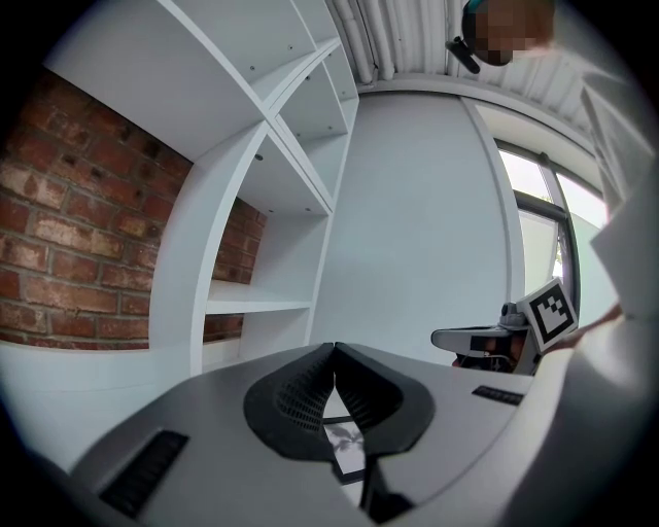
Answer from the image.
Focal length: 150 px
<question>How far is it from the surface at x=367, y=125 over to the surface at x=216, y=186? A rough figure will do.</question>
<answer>122 cm</answer>
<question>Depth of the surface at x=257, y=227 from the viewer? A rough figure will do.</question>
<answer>57 cm</answer>
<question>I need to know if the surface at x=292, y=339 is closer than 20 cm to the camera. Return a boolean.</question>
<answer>False</answer>
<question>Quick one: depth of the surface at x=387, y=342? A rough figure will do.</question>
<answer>60 cm</answer>
